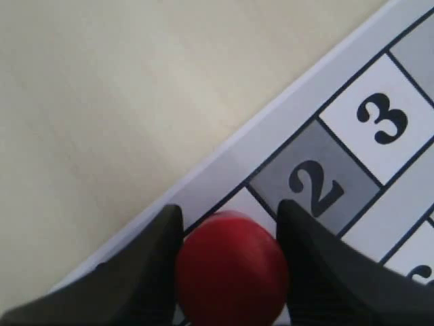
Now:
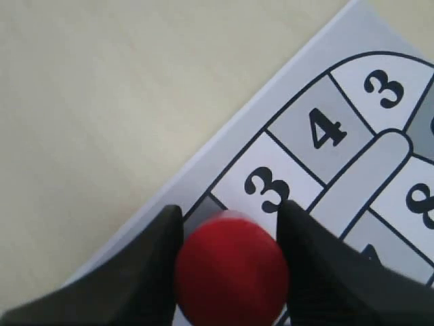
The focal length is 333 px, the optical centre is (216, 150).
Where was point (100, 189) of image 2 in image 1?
[198, 100]
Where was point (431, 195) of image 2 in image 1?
out of view
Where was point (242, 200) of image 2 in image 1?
[352, 128]
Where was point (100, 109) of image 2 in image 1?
[201, 13]
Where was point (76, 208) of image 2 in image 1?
[173, 118]
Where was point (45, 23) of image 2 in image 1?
out of view
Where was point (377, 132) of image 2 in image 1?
out of view
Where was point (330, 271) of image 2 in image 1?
on the gripper
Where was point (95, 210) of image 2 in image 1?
[194, 122]
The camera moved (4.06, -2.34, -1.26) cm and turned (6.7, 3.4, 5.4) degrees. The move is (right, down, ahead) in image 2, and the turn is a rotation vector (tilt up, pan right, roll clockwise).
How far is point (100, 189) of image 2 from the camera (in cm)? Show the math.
Same point in image 1: (198, 100)
Lens distortion: small
With the camera's turn undone = (198, 100) rotated by (-6.7, -3.4, -5.4) degrees = (176, 142)
Shift in x = 176 − 100 = 76 px
Pixels from centre = 176 − 216 = -40 px
Depth = (focal length × move right − pixels from centre × move ahead) ÷ shift = (333 × 4.06 − (-40) × (-1.26)) ÷ 76 = (1351.98 − 50.4) ÷ 76 = 1301.58 ÷ 76 = 17.1 cm
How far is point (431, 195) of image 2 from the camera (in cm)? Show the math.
Same point in image 1: out of view, so can't triangulate
Depth by eye ≈ 18.2 cm
